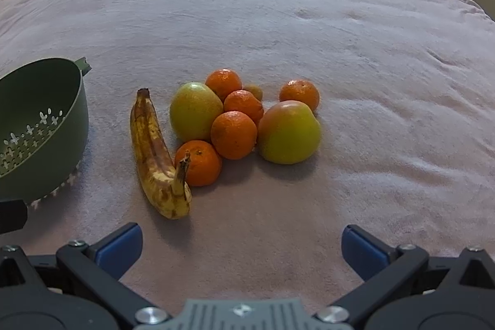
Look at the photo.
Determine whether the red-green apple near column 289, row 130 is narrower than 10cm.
Yes.
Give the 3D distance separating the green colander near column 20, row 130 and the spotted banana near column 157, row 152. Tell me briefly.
It's about 24cm.
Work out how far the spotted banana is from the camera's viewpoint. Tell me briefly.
30cm, roughly.
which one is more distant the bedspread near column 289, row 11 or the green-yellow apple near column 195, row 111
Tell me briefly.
My answer is the bedspread.
